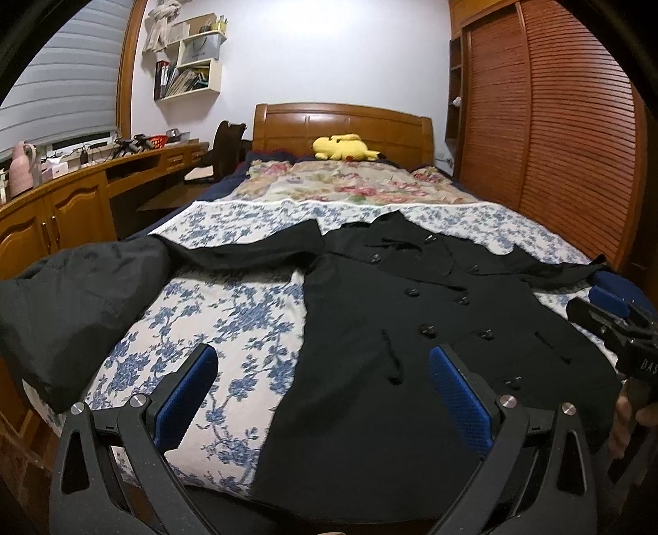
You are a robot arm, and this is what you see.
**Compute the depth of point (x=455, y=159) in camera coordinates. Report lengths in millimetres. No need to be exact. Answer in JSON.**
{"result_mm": 1503}

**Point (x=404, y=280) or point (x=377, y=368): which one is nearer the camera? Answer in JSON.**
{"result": "point (x=377, y=368)"}

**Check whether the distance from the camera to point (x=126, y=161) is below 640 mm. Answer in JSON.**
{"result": false}

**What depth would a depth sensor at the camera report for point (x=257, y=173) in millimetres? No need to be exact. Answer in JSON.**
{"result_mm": 1369}

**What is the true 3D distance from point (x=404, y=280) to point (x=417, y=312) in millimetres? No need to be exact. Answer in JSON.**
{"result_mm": 90}

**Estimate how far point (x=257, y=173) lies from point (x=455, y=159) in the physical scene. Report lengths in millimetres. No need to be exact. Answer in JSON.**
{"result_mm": 1355}

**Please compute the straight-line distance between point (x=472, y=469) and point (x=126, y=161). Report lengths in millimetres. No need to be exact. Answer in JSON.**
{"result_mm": 1516}

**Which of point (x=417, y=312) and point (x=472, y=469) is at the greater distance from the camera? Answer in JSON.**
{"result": "point (x=417, y=312)"}

